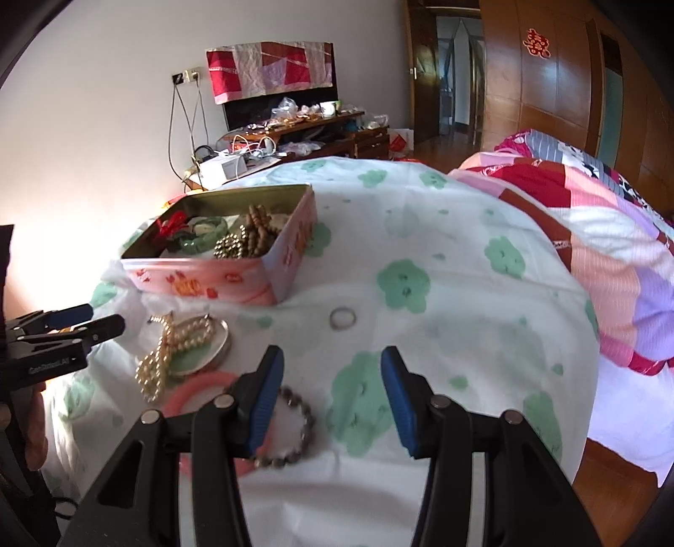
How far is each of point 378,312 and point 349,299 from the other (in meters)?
0.027

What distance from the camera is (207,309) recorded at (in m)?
0.216

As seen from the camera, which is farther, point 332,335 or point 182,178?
point 182,178

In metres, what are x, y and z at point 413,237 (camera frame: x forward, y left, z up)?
(0.262, -0.091, 0.053)

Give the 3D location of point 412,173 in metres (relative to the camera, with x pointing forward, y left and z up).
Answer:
(0.373, -0.135, 0.184)

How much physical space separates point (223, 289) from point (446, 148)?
3445mm

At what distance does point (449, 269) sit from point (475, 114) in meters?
4.805

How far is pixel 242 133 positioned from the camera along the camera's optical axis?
121.1 cm

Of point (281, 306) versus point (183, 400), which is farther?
point (281, 306)

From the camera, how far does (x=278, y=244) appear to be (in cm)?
19.7

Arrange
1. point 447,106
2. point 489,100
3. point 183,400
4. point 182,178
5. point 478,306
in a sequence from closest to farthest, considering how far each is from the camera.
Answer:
point 183,400 < point 478,306 < point 182,178 < point 489,100 < point 447,106

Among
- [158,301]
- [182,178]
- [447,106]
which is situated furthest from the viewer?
[447,106]

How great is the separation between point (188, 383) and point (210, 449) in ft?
0.425

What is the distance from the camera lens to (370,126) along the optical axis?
1.558 metres

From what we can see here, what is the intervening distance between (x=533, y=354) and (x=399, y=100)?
3.000m

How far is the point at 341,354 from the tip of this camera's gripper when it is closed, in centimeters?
4.5

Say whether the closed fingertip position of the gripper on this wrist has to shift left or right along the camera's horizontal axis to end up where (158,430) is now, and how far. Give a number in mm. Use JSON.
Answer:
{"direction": "left", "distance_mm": 53}

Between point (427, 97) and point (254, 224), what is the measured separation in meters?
3.497

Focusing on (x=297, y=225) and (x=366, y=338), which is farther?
(x=297, y=225)

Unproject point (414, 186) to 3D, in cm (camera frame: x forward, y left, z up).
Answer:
(34.3, -12.5, 14.7)

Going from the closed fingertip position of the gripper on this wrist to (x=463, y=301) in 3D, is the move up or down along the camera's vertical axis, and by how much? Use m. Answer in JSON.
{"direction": "up", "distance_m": 0.025}

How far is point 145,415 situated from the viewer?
62mm

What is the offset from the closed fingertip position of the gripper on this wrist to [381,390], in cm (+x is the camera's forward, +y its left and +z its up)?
(2.0, -3.1, -2.8)

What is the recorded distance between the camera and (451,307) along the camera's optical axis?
0.187m

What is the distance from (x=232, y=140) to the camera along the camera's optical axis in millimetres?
1258

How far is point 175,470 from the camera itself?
0.177 ft

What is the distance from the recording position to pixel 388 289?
0.210 metres
